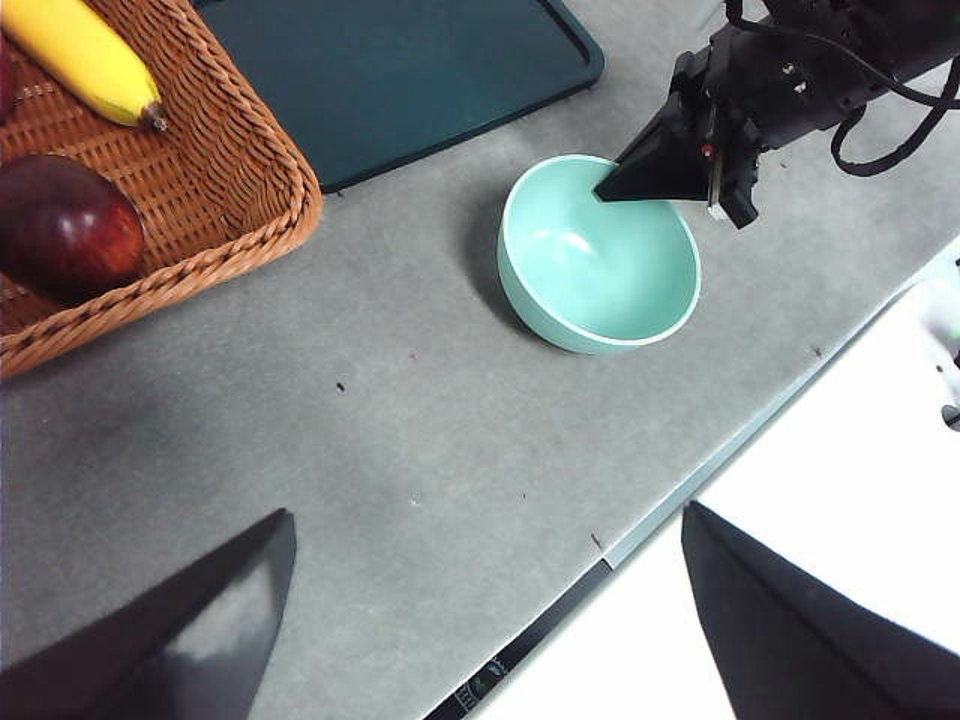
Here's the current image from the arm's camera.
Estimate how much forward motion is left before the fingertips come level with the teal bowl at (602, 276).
0.316m
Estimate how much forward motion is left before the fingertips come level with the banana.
0.262m
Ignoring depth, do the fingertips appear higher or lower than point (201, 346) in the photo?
Lower
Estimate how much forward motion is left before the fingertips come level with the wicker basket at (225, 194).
0.258m
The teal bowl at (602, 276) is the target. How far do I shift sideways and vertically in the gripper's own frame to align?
0.069m to the right / 0.030m down
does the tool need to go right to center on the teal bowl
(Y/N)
Y
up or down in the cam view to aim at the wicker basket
Up
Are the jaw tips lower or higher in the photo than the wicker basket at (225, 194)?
Lower
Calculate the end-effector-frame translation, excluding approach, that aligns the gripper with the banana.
0.211m to the left / 0.105m up
